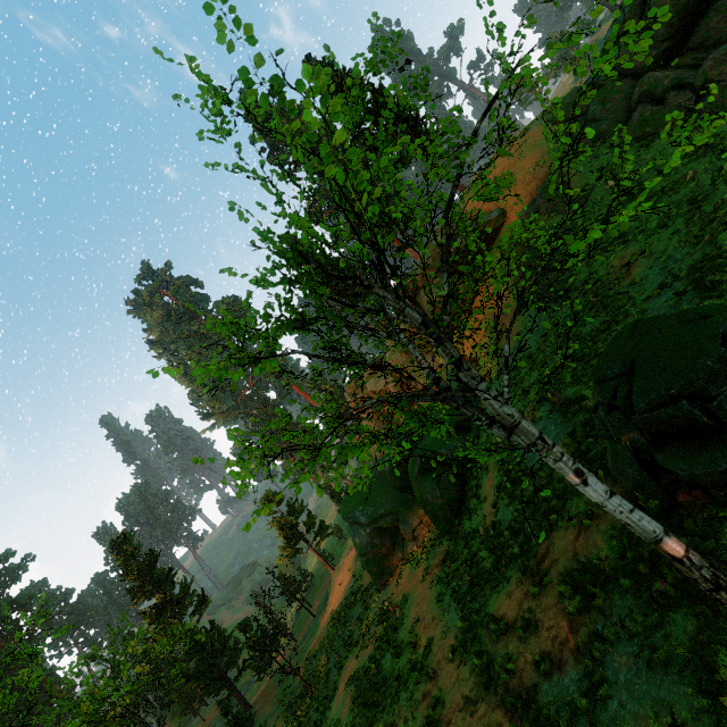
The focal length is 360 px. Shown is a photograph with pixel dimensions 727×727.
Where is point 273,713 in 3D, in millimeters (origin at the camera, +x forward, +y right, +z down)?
(27609, -6859, 26617)

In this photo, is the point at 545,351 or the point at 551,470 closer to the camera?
the point at 551,470

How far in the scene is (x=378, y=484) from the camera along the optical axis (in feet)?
83.4

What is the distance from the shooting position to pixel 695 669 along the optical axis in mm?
5438

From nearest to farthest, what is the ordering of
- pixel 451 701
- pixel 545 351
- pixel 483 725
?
pixel 483 725 < pixel 451 701 < pixel 545 351

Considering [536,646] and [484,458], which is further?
[536,646]

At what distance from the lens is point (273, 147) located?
55219 mm

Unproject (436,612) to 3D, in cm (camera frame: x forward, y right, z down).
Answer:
(1448, 292, 993)

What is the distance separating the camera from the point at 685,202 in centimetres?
1279

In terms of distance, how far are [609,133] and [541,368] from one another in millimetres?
11170

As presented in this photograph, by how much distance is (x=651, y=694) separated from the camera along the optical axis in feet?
19.1

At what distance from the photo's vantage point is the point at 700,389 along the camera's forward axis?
604 centimetres

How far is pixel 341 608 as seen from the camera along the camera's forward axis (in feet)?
93.2

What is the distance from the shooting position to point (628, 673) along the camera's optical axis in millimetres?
6305

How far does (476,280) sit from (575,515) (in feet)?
22.6

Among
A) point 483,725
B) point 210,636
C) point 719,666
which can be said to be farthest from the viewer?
point 210,636

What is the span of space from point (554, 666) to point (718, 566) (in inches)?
163

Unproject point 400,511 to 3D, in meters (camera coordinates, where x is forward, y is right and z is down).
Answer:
(21.78, 2.21, 8.88)

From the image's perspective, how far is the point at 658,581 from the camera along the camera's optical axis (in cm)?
637

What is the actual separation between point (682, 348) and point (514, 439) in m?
3.64

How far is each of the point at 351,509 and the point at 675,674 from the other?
1991 cm

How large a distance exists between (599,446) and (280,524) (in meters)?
36.0
